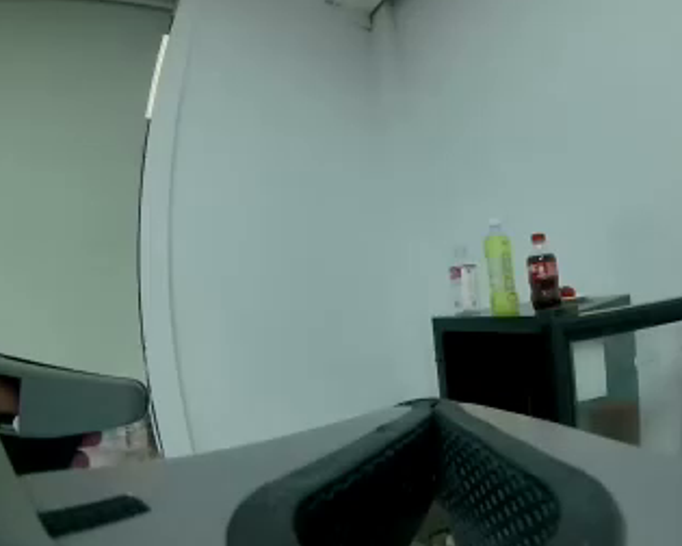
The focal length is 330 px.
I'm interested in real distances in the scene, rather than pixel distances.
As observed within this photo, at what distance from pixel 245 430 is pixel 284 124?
1.219 metres

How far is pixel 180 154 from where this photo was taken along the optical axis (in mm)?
1196

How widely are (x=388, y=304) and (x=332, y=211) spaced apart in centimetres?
48.9

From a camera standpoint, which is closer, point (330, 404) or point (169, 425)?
point (169, 425)

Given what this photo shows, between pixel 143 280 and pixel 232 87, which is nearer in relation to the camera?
pixel 143 280

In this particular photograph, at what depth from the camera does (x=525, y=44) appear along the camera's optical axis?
34.04 inches

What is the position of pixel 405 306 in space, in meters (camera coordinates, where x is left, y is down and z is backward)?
(-0.293, 0.158, -1.488)

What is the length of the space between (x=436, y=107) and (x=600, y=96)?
0.742 metres

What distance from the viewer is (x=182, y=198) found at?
1.190m

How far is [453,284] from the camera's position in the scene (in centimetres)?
81.1

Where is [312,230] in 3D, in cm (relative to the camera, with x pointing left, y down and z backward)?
(11.9, -17.3, -137.5)

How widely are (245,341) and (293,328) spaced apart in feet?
0.606

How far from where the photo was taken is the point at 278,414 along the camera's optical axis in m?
1.241

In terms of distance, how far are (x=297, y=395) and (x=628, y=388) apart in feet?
3.635

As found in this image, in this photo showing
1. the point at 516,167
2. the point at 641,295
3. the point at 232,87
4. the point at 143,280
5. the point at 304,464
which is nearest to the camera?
the point at 304,464

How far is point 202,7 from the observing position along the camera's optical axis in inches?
48.63

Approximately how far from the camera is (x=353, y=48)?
5.106 ft

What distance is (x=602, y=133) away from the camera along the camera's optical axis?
67.0 centimetres

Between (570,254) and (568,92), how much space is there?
520 mm

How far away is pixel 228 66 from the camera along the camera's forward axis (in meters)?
1.284

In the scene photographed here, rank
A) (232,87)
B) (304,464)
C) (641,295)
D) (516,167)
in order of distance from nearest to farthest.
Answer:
(304,464)
(641,295)
(516,167)
(232,87)

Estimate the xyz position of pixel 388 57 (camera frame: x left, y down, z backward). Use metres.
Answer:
(-0.199, -1.137, -1.514)
